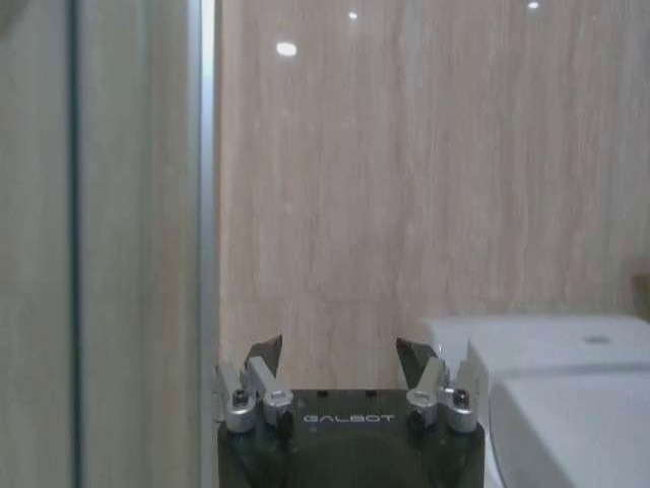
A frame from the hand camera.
Input: Does the camera see the surface at (248, 43) at a greater distance than the lid seen at (574, 421)?
Output: yes
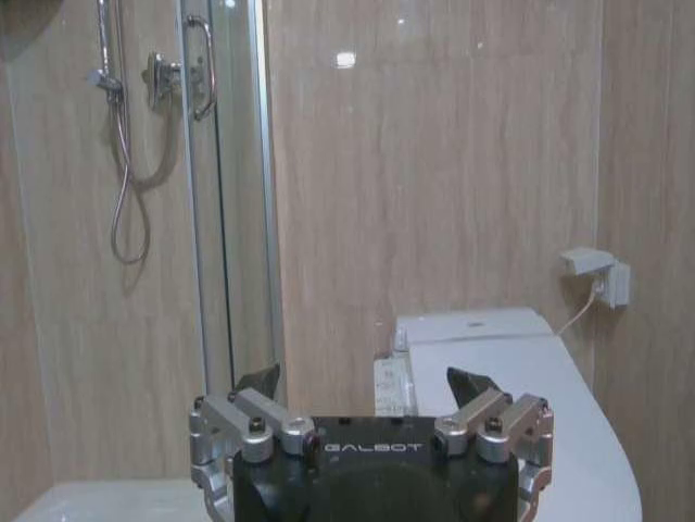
Input: Does the camera see the surface at (553, 299) at a greater distance than the lid seen at (494, 364)?
Output: yes
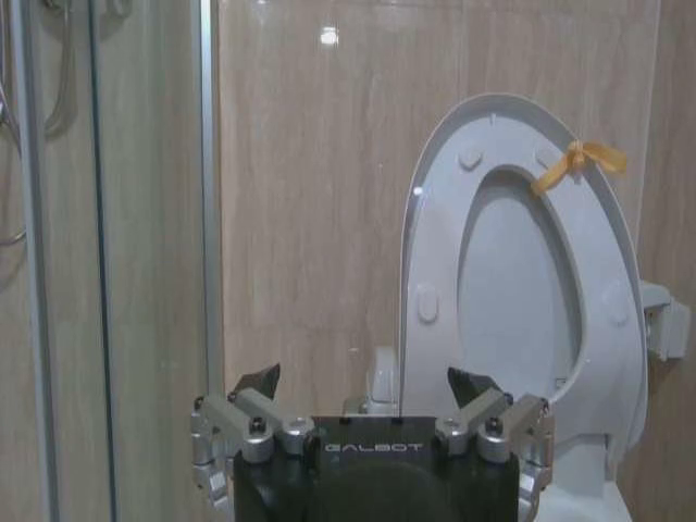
Input: Does the camera see the surface at (382, 237) at a greater distance than the surface at (561, 275)?
Output: yes
